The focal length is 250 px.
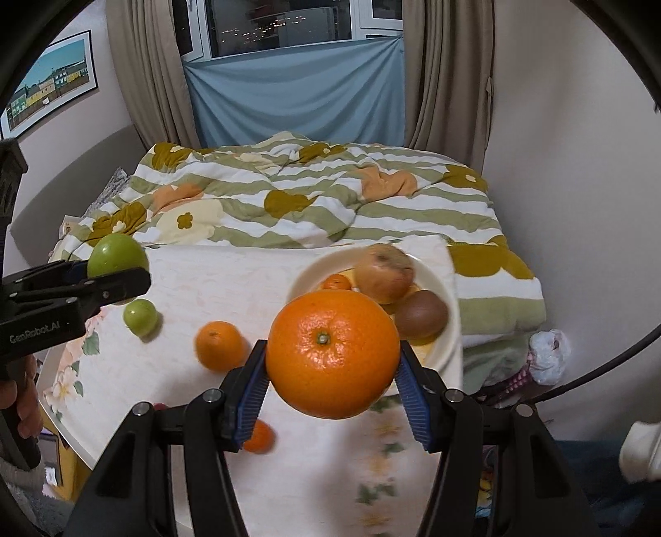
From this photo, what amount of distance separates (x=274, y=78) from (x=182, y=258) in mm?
1304

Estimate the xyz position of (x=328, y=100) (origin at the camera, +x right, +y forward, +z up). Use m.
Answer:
(-0.015, 1.172, 1.025)

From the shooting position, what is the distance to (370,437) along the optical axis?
21.2 centimetres

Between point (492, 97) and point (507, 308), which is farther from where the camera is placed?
point (492, 97)

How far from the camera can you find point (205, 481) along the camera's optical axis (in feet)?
0.13

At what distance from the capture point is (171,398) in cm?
23.9

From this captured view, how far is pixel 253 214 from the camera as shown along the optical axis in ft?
2.49

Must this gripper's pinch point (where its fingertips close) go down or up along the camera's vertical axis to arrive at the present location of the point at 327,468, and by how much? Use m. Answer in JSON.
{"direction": "down", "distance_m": 0.140}

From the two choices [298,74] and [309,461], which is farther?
[298,74]

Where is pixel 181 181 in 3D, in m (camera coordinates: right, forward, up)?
(-0.609, 0.845, 0.408)

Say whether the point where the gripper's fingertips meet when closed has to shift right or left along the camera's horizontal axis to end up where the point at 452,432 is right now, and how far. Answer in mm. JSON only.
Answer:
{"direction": "right", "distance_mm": 33}

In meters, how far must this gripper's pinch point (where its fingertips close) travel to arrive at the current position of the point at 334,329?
0.04

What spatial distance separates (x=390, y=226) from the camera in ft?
2.34

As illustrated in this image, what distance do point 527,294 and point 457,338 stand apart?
1.047ft

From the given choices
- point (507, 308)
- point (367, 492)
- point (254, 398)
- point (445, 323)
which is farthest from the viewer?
point (507, 308)

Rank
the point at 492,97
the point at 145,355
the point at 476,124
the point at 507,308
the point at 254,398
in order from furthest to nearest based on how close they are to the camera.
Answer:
the point at 476,124, the point at 492,97, the point at 507,308, the point at 145,355, the point at 254,398

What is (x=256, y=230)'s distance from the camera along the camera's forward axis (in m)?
0.72

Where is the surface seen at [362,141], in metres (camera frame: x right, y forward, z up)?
(0.188, 1.340, 0.840)

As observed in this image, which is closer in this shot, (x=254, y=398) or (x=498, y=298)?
(x=254, y=398)

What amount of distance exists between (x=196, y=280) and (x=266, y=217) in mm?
441

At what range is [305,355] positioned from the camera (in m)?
0.09

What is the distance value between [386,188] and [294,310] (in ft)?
2.63

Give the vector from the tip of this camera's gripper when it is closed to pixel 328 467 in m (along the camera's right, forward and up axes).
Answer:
(-0.003, 0.066, -0.139)

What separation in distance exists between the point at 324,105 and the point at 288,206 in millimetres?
907

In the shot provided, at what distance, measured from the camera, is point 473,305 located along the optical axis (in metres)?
0.44

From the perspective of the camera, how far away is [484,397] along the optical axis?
625mm

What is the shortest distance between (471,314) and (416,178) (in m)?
0.58
